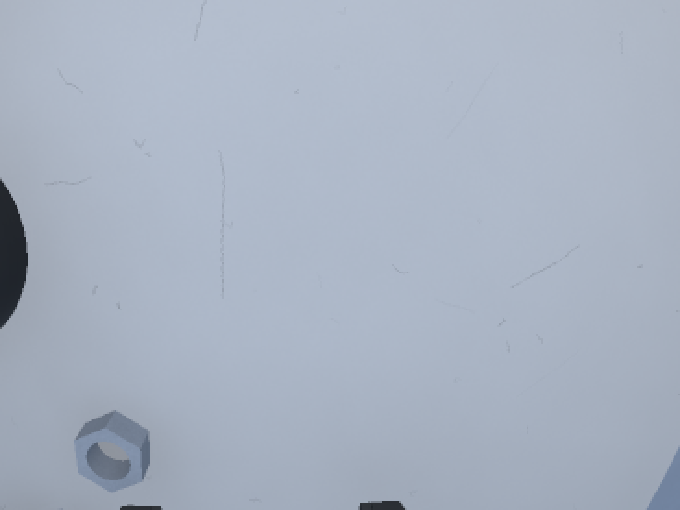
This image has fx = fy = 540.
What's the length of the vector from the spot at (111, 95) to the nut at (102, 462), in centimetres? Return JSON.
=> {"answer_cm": 8}
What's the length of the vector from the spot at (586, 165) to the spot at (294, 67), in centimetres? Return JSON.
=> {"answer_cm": 7}
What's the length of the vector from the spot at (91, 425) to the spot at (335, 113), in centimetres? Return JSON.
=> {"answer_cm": 9}
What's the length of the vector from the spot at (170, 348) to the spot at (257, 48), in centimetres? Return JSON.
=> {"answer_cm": 7}
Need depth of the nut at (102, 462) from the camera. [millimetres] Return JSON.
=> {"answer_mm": 112}
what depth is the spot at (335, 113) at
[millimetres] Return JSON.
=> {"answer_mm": 104}
